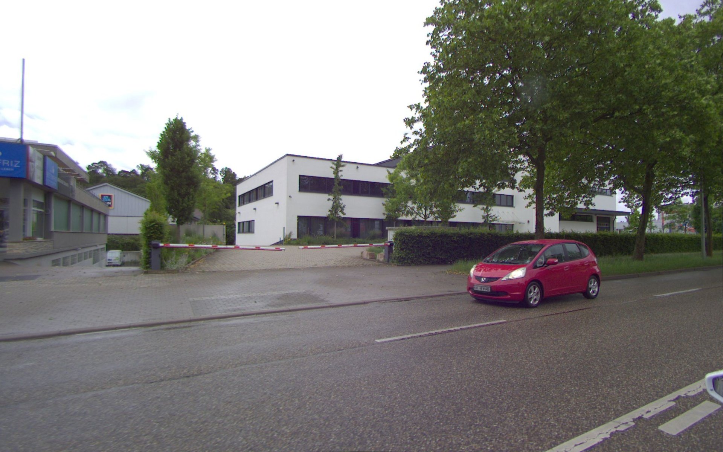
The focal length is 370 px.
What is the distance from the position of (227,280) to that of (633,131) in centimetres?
1569

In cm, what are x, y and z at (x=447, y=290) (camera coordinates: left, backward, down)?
(-242, -1073, 170)

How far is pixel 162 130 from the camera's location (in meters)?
17.8

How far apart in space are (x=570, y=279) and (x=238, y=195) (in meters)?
44.9

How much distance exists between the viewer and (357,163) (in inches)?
1345

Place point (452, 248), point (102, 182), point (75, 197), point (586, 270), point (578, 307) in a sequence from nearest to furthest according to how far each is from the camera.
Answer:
point (578, 307), point (586, 270), point (452, 248), point (75, 197), point (102, 182)

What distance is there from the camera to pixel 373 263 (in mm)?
16640

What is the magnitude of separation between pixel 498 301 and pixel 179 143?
1599 cm

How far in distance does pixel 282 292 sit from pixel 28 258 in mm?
17130

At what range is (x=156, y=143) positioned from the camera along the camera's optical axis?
1739cm

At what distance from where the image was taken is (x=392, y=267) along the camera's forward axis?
15421 mm

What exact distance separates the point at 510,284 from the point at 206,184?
64.4 feet

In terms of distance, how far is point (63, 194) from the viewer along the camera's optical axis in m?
25.3

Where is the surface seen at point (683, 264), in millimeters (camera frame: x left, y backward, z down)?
(-16802, -19493, 1794)

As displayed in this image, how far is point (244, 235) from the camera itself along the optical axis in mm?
43920

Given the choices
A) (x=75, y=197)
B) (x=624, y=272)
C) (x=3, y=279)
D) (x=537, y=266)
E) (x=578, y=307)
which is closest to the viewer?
(x=578, y=307)

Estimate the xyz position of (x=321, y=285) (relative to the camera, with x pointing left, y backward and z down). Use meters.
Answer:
(1.26, -11.00, 1.62)

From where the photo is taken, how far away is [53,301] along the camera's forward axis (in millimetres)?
8169

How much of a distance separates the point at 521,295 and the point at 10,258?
21.4m

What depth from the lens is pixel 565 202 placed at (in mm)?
22614

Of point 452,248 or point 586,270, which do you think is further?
point 452,248

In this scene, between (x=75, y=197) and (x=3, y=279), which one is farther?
(x=75, y=197)
